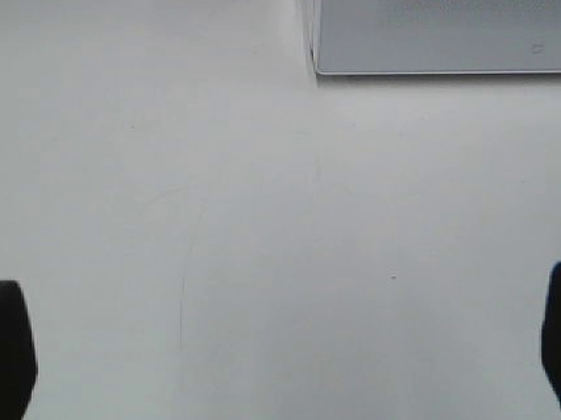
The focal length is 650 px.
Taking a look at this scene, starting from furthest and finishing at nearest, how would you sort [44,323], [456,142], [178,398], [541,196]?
[456,142] > [541,196] > [44,323] > [178,398]

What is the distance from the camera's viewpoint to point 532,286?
1.352 ft

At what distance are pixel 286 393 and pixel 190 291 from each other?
3.49 inches

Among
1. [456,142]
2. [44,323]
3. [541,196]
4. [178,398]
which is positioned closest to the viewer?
[178,398]

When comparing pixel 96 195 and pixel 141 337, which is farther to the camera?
pixel 96 195

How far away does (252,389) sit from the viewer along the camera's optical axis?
37.2 cm

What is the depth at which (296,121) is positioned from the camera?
19.86 inches

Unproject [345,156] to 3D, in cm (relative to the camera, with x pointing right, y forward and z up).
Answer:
(4.9, 48.2, 4.0)

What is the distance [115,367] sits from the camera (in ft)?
1.247

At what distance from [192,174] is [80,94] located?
13.1cm

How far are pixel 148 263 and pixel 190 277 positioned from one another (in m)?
0.030

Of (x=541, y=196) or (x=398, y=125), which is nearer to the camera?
(x=541, y=196)

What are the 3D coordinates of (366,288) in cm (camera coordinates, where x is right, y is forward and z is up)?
(5.4, 41.2, -5.0)

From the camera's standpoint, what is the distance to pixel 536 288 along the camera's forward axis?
411mm

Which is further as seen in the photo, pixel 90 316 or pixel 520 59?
pixel 520 59

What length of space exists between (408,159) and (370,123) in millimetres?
45

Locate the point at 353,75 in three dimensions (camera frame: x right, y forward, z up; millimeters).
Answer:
(61, 536, 112)

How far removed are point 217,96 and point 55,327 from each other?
8.71 inches

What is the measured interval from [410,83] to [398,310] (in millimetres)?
213

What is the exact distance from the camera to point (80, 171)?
1.553 ft

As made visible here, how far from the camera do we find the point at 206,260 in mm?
426

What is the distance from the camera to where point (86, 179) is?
0.469 m

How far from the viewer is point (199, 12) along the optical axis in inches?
23.38
